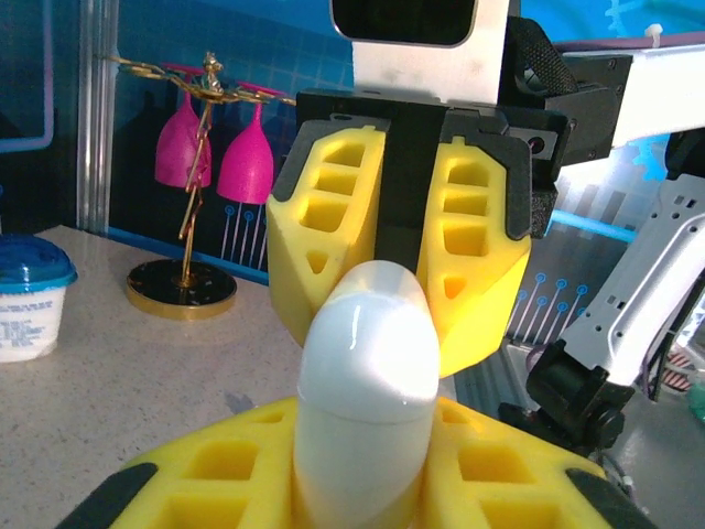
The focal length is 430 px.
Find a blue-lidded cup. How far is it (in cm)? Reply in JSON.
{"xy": [38, 270], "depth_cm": 41.3}
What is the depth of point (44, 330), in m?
0.437
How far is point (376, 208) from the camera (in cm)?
12.7
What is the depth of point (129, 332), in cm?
52.7
